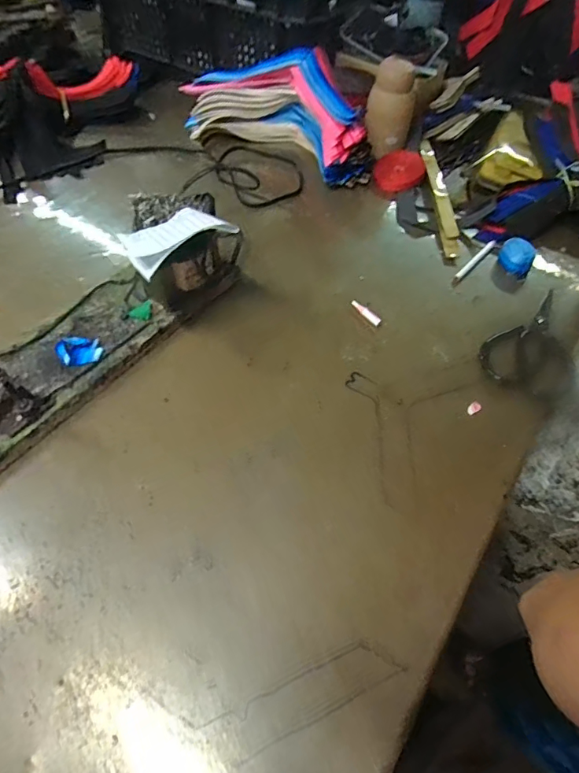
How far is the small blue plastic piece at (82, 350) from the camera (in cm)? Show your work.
Opposite edges: (55, 352), (103, 350)
Real span ≈ 5.0 cm
Span in pixels = sqrt((103 - 55)^2 + (352 - 350)^2) = 48 px
Focal length ≈ 470 px
Depth = focal length * real span / span in pixels = 470 * 5.0 / 48 = 49.0 cm
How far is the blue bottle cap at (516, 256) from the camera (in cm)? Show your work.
Opposite edges: (525, 239), (507, 274)
Real span ≈ 5.3 cm
Span in pixels = sqrt((525 - 507)^2 + (274 - 239)^2) = 39 px
Depth = focal length * real span / span in pixels = 470 * 5.3 / 39 = 63.9 cm
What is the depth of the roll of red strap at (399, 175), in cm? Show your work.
Opposite edges: (373, 180), (424, 162)
Real span ≈ 8.6 cm
Span in pixels = sqrt((424 - 373)^2 + (180 - 162)^2) = 54 px
Depth = focal length * real span / span in pixels = 470 * 8.6 / 54 = 74.9 cm
